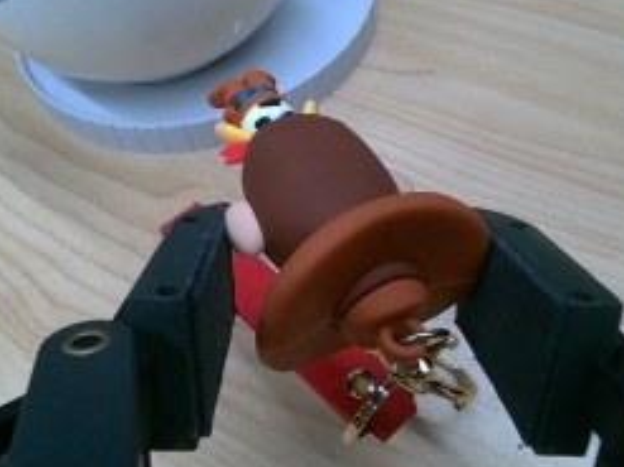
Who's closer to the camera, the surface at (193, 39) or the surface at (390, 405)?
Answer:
the surface at (390, 405)
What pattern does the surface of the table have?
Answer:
The table has a light wood-grain pattern.
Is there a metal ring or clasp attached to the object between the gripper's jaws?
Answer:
Yes, gold-coloured metal hardware is attached to it.
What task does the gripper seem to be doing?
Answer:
Grasping a small keychain figure
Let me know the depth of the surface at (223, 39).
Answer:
0.193 metres, roughly.
